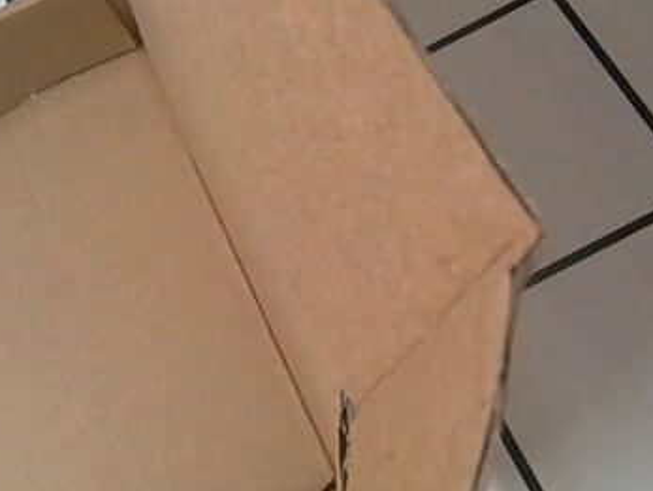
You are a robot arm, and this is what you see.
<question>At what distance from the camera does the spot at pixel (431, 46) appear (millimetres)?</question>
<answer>Roughly 294mm from the viewpoint.</answer>
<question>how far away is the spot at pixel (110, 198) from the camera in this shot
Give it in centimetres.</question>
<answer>It's roughly 29.4cm from the lens.</answer>
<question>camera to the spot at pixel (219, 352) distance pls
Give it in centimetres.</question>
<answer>26.6cm.</answer>
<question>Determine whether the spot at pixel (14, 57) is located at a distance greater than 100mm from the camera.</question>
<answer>yep</answer>
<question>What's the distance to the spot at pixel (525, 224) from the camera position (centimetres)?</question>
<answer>The camera is 4.4cm from the spot at pixel (525, 224).</answer>
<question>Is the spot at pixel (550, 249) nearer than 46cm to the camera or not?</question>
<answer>yep</answer>
